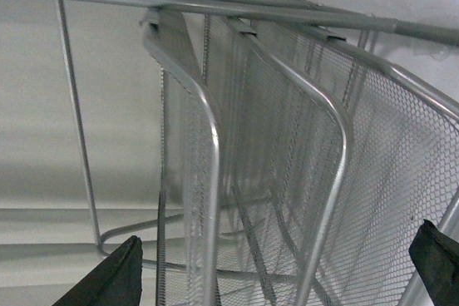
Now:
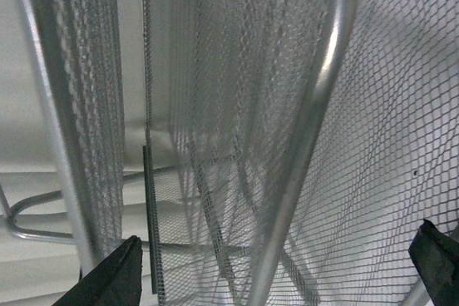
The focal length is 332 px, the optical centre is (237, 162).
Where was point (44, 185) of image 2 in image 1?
[126, 218]
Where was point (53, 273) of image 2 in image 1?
hidden
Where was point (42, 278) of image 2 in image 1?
hidden
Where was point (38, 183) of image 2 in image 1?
[121, 216]
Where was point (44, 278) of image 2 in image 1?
hidden
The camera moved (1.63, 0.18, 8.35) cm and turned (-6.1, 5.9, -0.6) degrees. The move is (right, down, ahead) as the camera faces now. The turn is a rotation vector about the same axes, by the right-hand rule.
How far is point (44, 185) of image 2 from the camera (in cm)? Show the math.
In image 1: (126, 218)
Lens distortion: small
Without the rotation = (126, 218) rotated by (6.1, -5.9, 0.6) degrees = (88, 182)
Parallax in x = 88 - 44 = 44 px
Pixels from centre = 88 - 237 = -149 px
Depth = (focal length · move right - pixels from centre · move ahead) / parallax = (332 · 1.63 - (-149) · 8.35) / 44 = (541.16 - (-1244.15)) / 44 = 1785.31 / 44 = 40.6 cm
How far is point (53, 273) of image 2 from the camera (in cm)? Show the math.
In image 1: hidden, so can't triangulate
Depth by eye ≈ 51.0 cm
